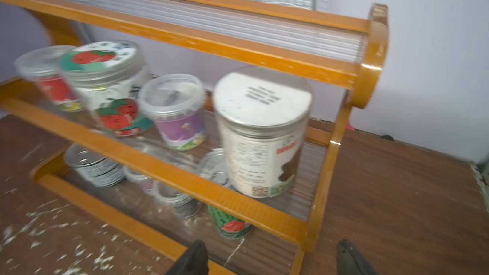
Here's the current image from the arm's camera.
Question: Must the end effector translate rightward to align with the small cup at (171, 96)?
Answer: no

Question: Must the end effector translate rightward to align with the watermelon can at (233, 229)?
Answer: no

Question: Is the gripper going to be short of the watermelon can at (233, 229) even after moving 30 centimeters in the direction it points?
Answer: no

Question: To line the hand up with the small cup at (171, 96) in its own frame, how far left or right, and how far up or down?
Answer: 0.114 meters left, 0.026 meters up

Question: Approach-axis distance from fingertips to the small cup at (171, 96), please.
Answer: 0.161 meters

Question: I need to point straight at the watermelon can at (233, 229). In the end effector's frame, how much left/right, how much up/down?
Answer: 0.055 meters left, 0.152 meters down

